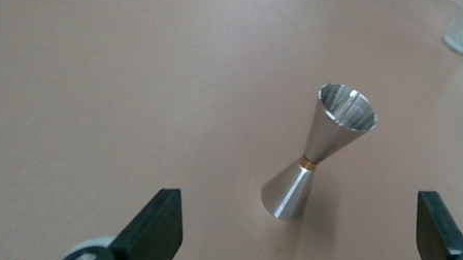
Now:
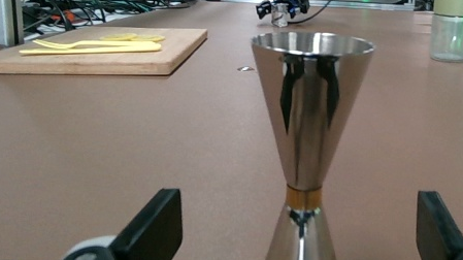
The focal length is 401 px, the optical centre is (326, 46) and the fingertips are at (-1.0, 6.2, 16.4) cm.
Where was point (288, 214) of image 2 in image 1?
[296, 167]
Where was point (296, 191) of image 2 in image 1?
[306, 159]
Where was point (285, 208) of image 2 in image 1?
[296, 163]
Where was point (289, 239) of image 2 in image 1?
[289, 179]
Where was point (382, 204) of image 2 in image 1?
[347, 161]
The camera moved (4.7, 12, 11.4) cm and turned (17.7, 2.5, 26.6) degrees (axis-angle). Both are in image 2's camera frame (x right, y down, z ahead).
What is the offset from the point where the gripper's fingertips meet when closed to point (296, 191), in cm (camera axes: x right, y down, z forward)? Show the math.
Same point in image 1: (306, 159)
Lens distortion: small
Without the rotation = (306, 159) rotated by (-17.7, -2.5, -26.6) degrees = (377, 307)
Disparity in y = 307 - 191 = 116 px
Pixels from centre = 307 - 46 = 261 px
Depth = (focal length * move down - pixels from centre * move ahead) / disparity = (401 * 12 - 261 * 11.4) / 116 = (4812 - 2975.4) / 116 = 1836.6 / 116 = 15.8 cm
Right of the camera = (x - centre x) * depth / focal length = (296 - 326) * 15.8 / 401 = -1.2 cm
Down from the camera = (y - centre y) * depth / focal length = (191 - 46) * 15.8 / 401 = 5.7 cm
From the fingertips = (right, down, depth) - fingertips = (-1.2, 5.7, 15.8) - (-1.0, 6.2, 16.4) = (-0.2, -0.5, -0.6) cm
Would the fingertips close on that exact spot? yes
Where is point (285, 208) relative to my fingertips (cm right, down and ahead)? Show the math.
Same point in image 1: (296, 163)
Lens distortion: small
Without the rotation = (296, 163) rotated by (-17.7, -2.5, -26.6) degrees = (369, 317)
Disparity in y = 317 - 208 = 109 px
Pixels from centre = 317 - 46 = 271 px
Depth = (focal length * move down - pixels from centre * move ahead) / disparity = (401 * 12 - 271 * 11.4) / 109 = (4812 - 3089.4) / 109 = 1722.6 / 109 = 15.8 cm
Right of the camera = (x - centre x) * depth / focal length = (285 - 326) * 15.8 / 401 = -1.6 cm
Down from the camera = (y - centre y) * depth / focal length = (208 - 46) * 15.8 / 401 = 6.4 cm
From the fingertips = (right, down, depth) - fingertips = (-1.6, 6.4, 15.8) - (-1.0, 6.2, 16.4) = (-0.6, 0.2, -0.6) cm
Would the fingertips close on that exact spot? yes
